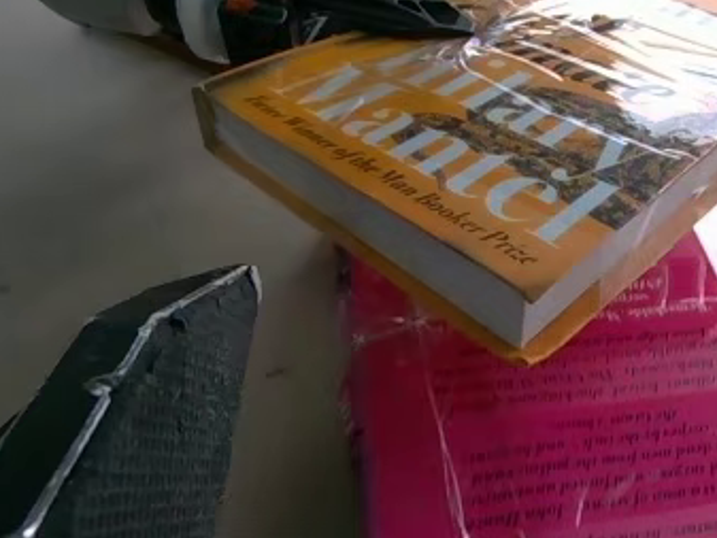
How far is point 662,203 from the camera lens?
0.735 ft

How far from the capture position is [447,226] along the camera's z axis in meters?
0.217

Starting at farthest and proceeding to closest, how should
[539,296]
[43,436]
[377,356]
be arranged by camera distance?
[377,356] > [539,296] > [43,436]

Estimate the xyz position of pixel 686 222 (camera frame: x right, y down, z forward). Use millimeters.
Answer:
(97, -14, 240)

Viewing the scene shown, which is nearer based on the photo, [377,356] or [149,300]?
[149,300]

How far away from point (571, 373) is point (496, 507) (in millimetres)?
57

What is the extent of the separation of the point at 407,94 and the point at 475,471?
0.120 m

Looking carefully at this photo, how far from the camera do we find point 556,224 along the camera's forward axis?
214 millimetres

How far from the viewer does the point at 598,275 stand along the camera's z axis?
0.213 m

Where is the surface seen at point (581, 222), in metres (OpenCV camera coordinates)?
(0.058, -0.012, 0.214)

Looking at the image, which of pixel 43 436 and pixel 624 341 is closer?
pixel 43 436

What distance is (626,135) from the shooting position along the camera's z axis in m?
0.245

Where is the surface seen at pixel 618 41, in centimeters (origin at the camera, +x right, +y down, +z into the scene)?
(9.7, -8.5, 29.9)

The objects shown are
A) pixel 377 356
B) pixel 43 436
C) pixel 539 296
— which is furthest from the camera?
pixel 377 356

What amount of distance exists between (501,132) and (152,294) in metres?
0.177

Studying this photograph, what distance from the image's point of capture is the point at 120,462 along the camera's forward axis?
73mm

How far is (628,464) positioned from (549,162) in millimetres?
92

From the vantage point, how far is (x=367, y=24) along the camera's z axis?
0.313 metres

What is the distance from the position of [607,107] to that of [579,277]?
0.263ft

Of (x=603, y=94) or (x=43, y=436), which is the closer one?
(x=43, y=436)

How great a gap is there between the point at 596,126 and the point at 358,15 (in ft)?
0.358

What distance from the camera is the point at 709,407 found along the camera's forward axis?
25.9 cm

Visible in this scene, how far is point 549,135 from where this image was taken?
0.248 metres
